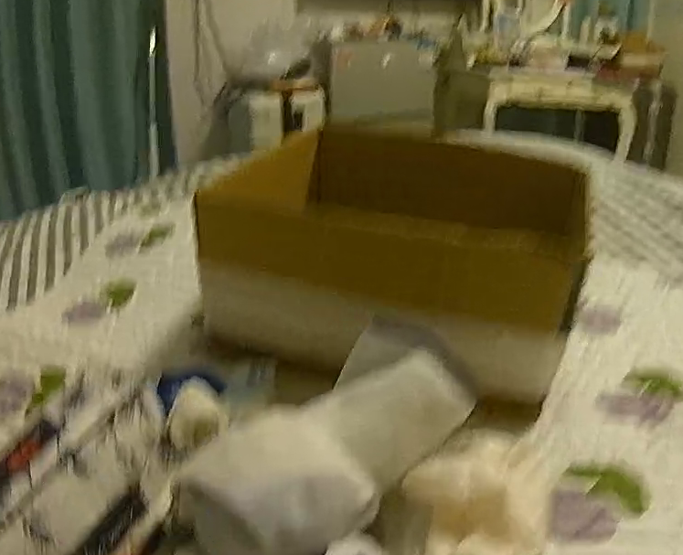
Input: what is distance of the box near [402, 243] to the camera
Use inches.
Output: 10.7 in
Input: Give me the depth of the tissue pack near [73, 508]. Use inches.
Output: 7.1 in
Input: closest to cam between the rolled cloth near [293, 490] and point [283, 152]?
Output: the rolled cloth near [293, 490]
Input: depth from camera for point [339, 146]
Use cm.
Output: 45.1 cm
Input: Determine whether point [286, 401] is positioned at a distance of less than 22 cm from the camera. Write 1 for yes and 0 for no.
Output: 0
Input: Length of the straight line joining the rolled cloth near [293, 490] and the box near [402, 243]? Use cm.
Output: 13.2 cm
